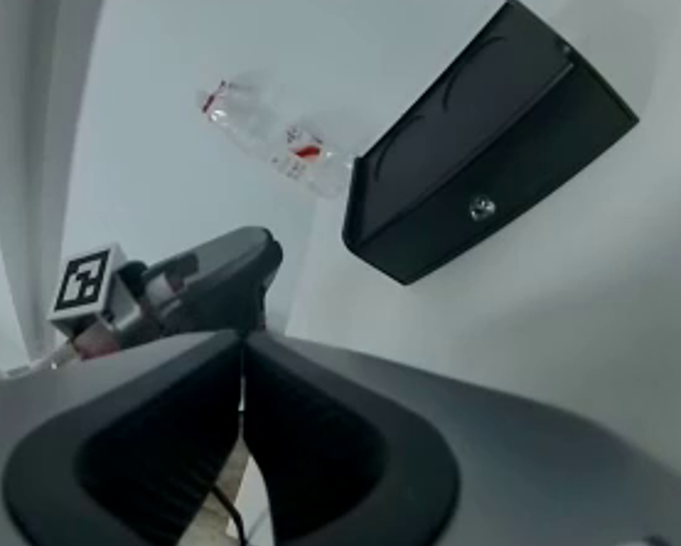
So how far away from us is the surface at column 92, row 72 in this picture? around 546 millimetres
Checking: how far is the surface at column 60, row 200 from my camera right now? around 890 millimetres
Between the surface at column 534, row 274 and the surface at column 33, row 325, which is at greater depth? the surface at column 33, row 325
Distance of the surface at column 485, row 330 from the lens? around 283 millimetres
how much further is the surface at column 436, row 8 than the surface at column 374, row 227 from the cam around 112 millimetres
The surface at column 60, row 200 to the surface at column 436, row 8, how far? around 1092 millimetres
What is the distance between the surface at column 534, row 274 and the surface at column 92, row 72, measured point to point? around 782 millimetres
